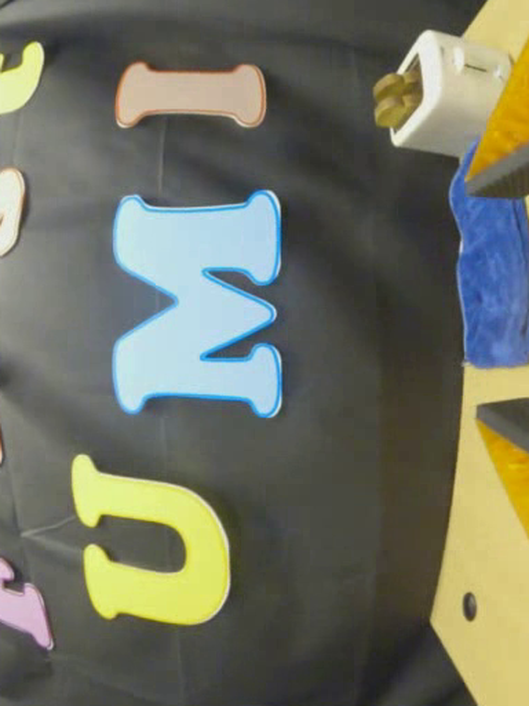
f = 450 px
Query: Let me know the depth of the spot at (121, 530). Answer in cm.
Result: 74.0 cm
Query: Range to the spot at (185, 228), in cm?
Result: 70.2 cm
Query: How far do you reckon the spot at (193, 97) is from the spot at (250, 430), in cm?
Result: 60.5 cm
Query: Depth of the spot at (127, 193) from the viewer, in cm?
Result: 70.9 cm
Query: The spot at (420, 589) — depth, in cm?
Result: 76.9 cm
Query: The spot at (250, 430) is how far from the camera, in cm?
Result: 72.9 cm
